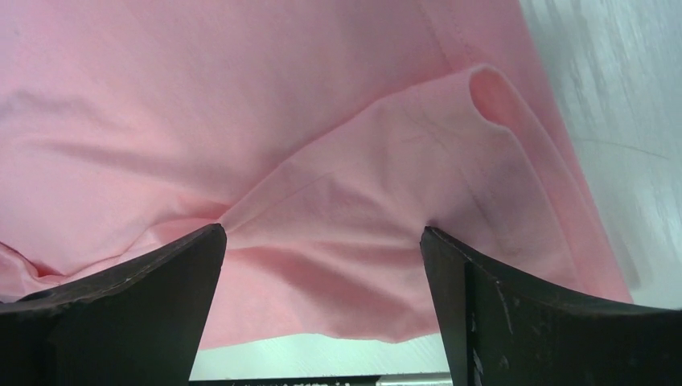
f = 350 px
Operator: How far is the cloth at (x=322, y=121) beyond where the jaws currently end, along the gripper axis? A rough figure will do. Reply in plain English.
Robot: The cloth at (x=322, y=121) lies ahead of the gripper tips, along the gripper axis, by 3 cm.
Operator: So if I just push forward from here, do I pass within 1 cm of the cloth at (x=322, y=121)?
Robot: Nope.
